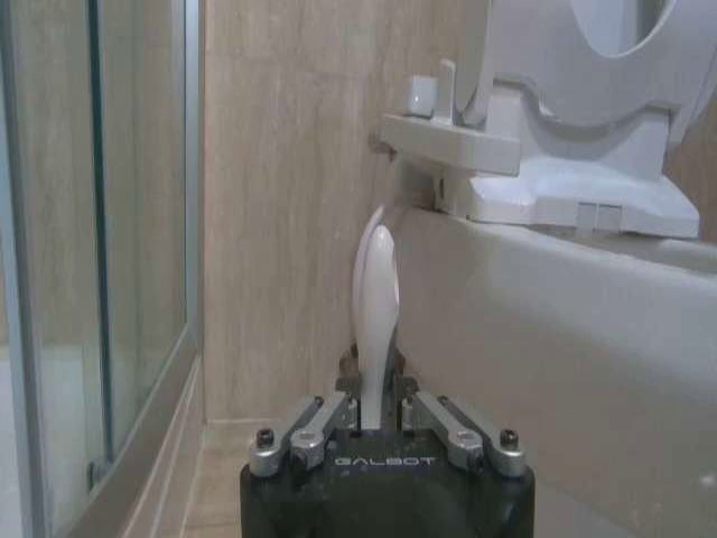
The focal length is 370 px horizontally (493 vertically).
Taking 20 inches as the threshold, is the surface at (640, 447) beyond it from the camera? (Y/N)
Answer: N
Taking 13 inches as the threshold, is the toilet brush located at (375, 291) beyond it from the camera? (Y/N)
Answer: N
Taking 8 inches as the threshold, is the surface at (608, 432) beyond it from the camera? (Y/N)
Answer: Y
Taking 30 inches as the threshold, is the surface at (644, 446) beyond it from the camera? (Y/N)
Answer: N
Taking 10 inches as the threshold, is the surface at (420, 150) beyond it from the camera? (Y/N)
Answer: Y
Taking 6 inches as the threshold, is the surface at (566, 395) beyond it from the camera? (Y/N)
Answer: Y
